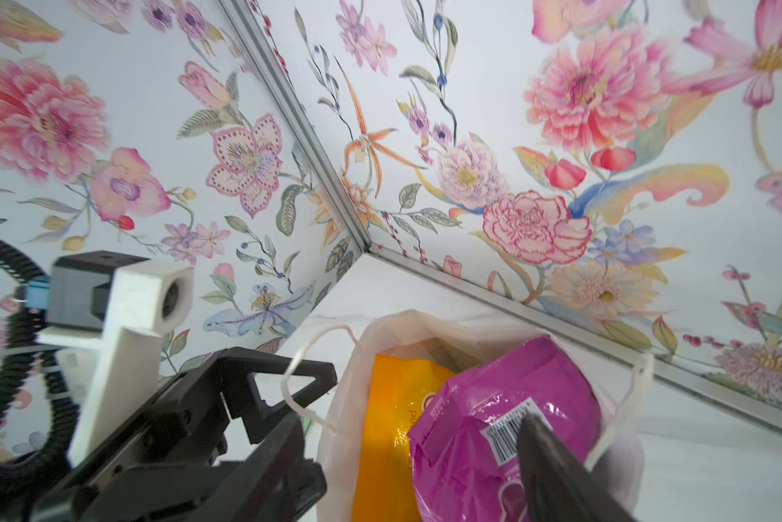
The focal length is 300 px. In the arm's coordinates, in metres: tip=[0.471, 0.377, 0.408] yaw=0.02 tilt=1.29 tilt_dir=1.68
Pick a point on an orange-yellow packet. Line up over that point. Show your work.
Orange-yellow packet: at (405, 382)
Where the gripper would land: (470, 508)
Error right in the picture ≈ -0.053 m
Error up in the picture ≈ 0.099 m
Picture right, in the arm's axes = (cos(yaw), sin(yaw)) = (cos(0.02), sin(0.02)) = (1.000, 0.020)
Picture up, in the arm's axes = (-sin(yaw), cos(yaw)) = (-0.020, 1.000)
Move = error right * picture right + error up * picture up = -0.053 * (1.000, 0.020) + 0.099 * (-0.020, 1.000) = (-0.055, 0.098) m
New position = tip + move = (0.471, 0.377) + (-0.055, 0.098) = (0.416, 0.475) m
Distance to move = sqrt((-0.055)^2 + 0.098^2) = 0.112 m
Already lined up (within 0.02 m)? 0.112 >= 0.02, so no
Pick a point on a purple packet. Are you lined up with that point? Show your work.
Purple packet: at (462, 435)
Where the gripper would land: (470, 508)
Error right in the picture ≈ 0.001 m
Error up in the picture ≈ 0.039 m
Picture right, in the arm's axes = (cos(yaw), sin(yaw)) = (cos(0.02), sin(0.02)) = (1.000, 0.020)
Picture up, in the arm's axes = (-sin(yaw), cos(yaw)) = (-0.020, 1.000)
Move = error right * picture right + error up * picture up = 0.001 * (1.000, 0.020) + 0.039 * (-0.020, 1.000) = (0.000, 0.039) m
New position = tip + move = (0.471, 0.377) + (0.000, 0.039) = (0.471, 0.416) m
Distance to move = sqrt(0.000^2 + 0.039^2) = 0.039 m
Lined up (within 0.02 m)? 0.039 >= 0.02, so no
